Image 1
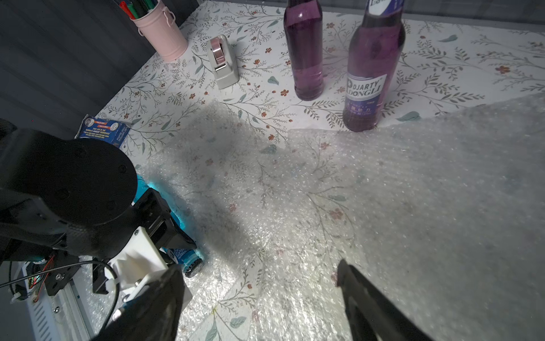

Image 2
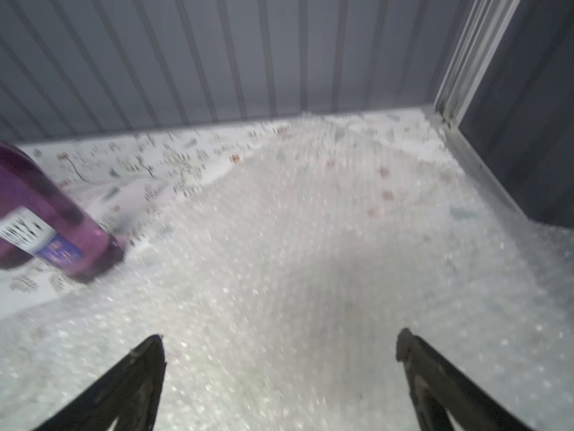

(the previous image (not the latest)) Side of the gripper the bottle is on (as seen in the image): right
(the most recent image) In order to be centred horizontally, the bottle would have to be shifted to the right.
